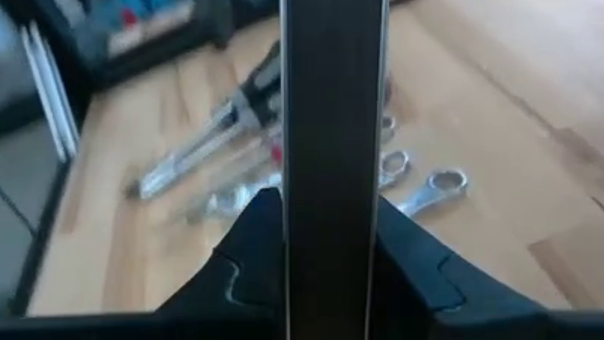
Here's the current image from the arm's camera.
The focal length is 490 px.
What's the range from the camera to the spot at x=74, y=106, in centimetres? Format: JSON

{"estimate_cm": 56.6}

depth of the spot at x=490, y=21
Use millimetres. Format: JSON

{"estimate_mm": 405}

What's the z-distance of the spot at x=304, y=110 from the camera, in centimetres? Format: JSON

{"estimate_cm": 7.1}

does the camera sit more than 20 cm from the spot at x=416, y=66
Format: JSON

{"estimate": true}

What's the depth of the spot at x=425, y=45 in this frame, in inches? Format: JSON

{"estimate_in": 16.3}

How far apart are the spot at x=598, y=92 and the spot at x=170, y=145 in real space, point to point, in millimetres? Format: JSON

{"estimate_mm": 339}

